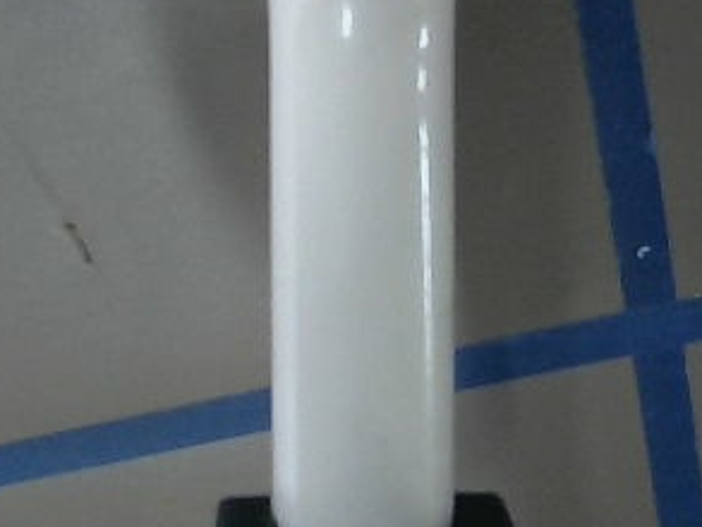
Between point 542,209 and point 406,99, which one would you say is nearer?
point 406,99

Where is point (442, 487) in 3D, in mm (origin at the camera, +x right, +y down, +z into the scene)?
(12, 29, 148)

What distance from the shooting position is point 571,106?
19.6 centimetres

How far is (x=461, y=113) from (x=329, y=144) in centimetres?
6.3

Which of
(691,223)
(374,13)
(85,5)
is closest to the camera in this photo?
(374,13)

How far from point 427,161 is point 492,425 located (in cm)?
9.7

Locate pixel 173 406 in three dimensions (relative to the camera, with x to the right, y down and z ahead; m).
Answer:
(-0.035, 0.028, 0.220)

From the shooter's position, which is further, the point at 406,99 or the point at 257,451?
the point at 257,451

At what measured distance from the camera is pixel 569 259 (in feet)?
0.686

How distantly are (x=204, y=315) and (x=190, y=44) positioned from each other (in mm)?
53

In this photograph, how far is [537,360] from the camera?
0.218m

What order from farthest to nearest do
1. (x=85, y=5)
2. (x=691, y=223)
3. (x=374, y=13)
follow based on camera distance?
(x=691, y=223) > (x=85, y=5) > (x=374, y=13)

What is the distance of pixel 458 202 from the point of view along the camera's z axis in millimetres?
203

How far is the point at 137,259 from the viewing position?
0.206 metres

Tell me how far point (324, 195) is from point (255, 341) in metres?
0.080

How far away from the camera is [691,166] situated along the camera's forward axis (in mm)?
201

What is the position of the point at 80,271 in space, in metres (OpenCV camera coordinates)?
(-0.051, 0.002, 0.207)

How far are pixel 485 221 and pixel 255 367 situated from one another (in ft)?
0.173

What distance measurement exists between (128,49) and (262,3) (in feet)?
0.082

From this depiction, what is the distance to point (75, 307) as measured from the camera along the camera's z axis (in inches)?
8.28

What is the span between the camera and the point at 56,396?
219 mm

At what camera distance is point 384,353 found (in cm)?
14.2

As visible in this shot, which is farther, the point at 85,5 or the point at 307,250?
the point at 85,5
